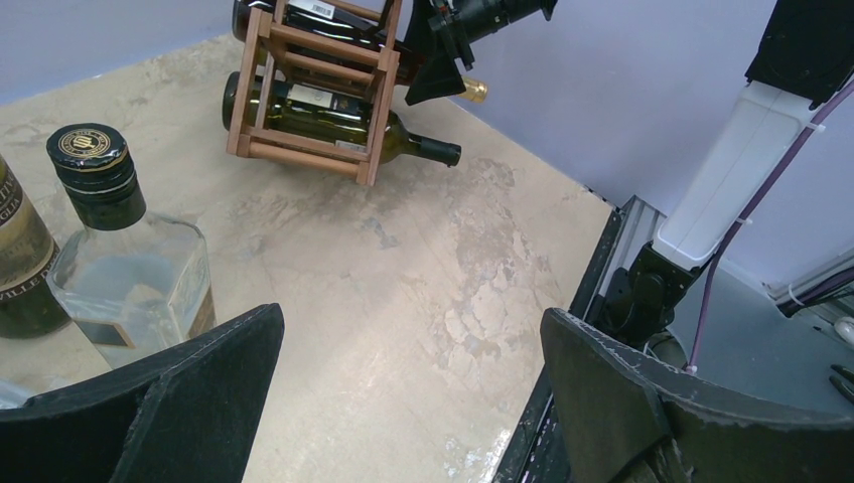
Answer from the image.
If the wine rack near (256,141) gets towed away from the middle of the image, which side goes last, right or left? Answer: Right.
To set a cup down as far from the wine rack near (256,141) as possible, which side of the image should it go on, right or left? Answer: Right.
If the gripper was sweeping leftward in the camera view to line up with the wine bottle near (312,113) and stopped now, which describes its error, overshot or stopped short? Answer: Stopped short.
